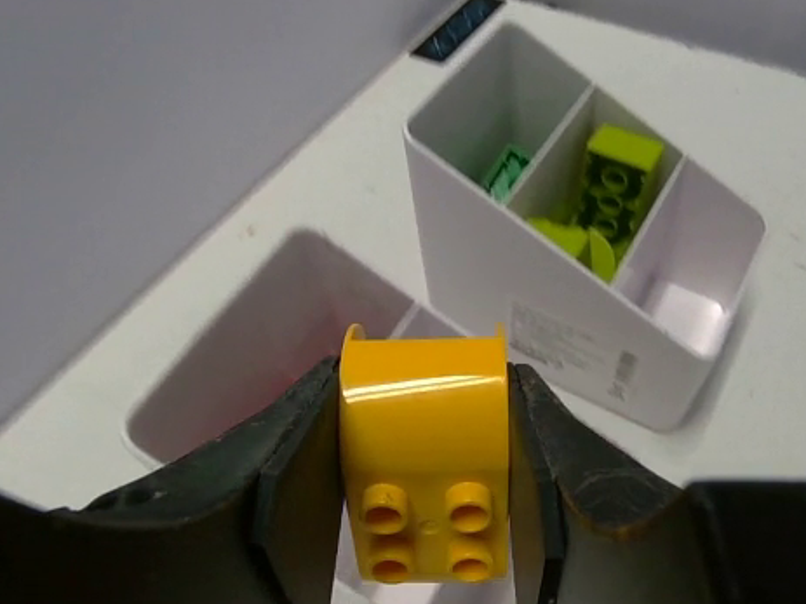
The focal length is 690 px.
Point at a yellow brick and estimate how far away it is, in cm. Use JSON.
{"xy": [425, 427], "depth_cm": 12.7}
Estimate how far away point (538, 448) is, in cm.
9.6
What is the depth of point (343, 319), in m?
0.28
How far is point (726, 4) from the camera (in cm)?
55.5
